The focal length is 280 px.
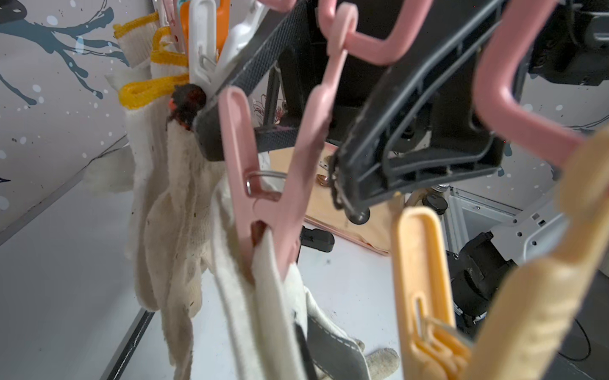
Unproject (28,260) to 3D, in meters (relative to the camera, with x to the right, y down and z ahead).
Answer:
(-0.431, 0.102, 0.413)

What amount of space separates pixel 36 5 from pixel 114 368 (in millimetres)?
538

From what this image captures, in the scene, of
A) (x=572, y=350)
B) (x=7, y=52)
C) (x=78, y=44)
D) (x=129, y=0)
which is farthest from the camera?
(x=129, y=0)

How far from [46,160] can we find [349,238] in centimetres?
60.3

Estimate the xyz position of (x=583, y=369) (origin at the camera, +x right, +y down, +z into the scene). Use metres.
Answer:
(0.451, 0.273, 0.522)

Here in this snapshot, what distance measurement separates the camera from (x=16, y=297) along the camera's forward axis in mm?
378

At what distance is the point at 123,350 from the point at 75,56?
1.664ft

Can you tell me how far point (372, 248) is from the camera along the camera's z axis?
1.908 feet

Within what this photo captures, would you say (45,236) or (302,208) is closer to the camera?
(302,208)

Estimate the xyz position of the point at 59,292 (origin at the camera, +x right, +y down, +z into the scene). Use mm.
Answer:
(-362, 141, 396)

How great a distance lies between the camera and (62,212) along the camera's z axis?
477mm

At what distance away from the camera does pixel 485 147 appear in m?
0.098

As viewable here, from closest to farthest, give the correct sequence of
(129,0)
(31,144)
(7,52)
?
1. (7,52)
2. (31,144)
3. (129,0)

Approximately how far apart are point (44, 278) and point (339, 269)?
47.3 centimetres

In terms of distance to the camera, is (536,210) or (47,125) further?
(47,125)

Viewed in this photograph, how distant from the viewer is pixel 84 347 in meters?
0.362

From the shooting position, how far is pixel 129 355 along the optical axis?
369mm

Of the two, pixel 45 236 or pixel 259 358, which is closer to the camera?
pixel 259 358

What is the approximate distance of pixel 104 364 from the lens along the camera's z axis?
35.6 cm

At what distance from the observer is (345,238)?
0.588 metres

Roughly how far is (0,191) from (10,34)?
0.240m

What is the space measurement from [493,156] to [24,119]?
0.659 metres

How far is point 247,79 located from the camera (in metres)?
0.110
